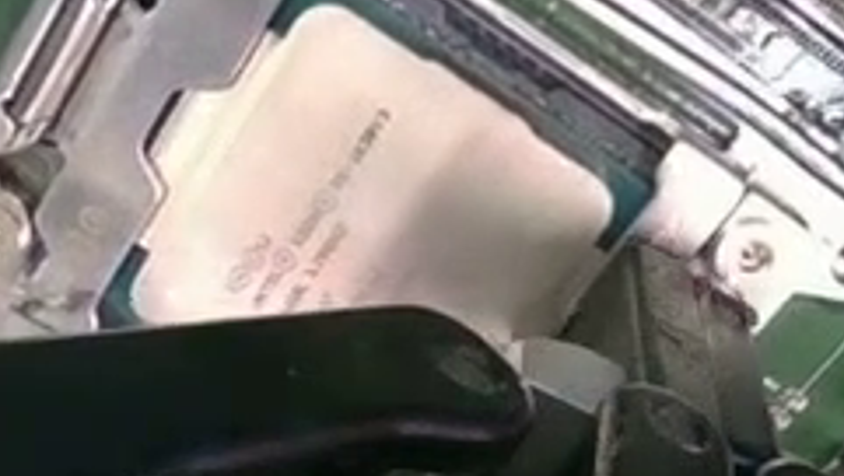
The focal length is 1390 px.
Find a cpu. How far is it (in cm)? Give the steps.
Location: (365, 180)
Edges: (157, 161), (605, 179)
Apparent size = sqrt((605 - 157)^2 + (179 - 161)^2) = 448 px
True size: about 4.7 cm
Depth = focal length * true size / apparent size = 1390 * 4.7 / 448 = 14.6 cm
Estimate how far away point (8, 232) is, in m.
0.151
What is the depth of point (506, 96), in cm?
14.4
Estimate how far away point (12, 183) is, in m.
0.150
